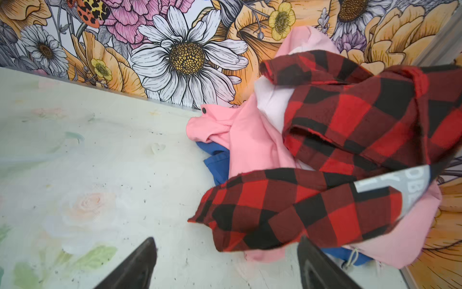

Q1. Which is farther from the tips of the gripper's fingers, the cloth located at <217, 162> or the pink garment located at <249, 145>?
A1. The cloth

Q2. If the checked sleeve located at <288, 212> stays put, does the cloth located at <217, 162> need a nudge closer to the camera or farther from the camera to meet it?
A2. Closer

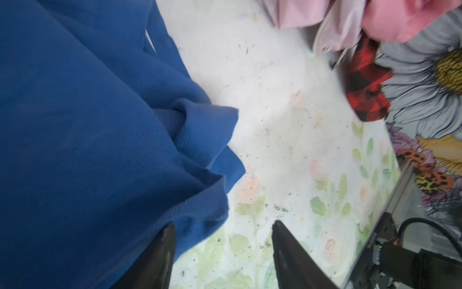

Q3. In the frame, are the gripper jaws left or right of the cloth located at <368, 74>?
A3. Left

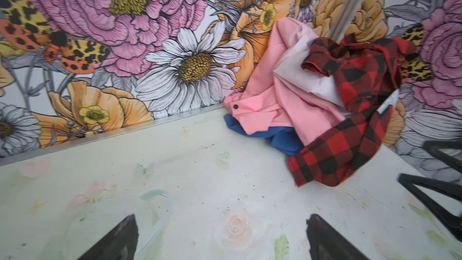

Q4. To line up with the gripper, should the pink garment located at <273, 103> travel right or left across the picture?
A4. Left

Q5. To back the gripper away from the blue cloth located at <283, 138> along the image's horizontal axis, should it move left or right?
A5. Left

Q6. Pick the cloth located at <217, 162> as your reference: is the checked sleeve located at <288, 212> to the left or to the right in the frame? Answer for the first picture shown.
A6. Right

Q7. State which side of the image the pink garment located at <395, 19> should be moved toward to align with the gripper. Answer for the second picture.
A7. Left

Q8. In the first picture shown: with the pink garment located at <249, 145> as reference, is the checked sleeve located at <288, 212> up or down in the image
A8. Down

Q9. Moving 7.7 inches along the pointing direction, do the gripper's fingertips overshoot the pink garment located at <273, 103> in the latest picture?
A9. No

